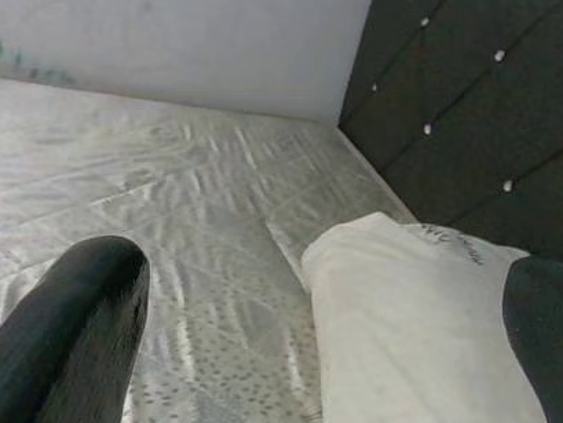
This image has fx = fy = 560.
**How far does the camera sit from the spot at [41, 290]? Use cm.**
About 8.0 cm

**What is the distance between the camera and the spot at [448, 331]? Use cm.**
About 55.9 cm

**Who is nearer to the camera, the spot at [143, 217] or the spot at [410, 215]?**
The spot at [143, 217]

**I'd like the distance from the camera to the spot at [397, 368]. Use cm.**
About 52.2 cm

**depth check: the spot at [62, 199] beyond the spot at [370, 83]? Return a boolean.**
False

**Checking: how far is the spot at [41, 290] from the spot at [410, 215]? Use cm.**
About 108.4 cm

**Judging from the image, how far is the spot at [370, 83] from the spot at [397, 368]? Use cm.**
About 92.6 cm

